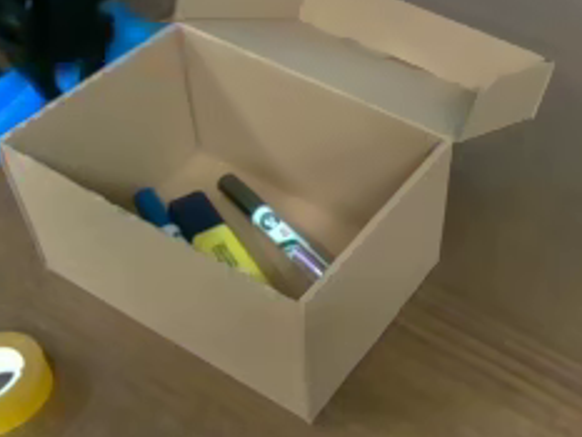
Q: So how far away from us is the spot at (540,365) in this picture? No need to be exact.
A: About 44 cm
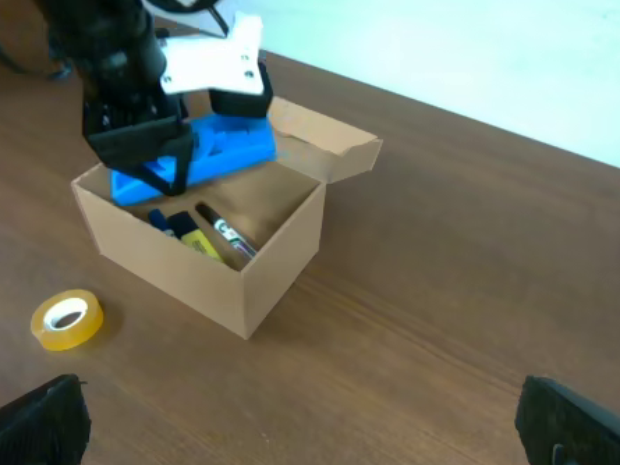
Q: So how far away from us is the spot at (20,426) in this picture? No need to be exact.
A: About 7 cm
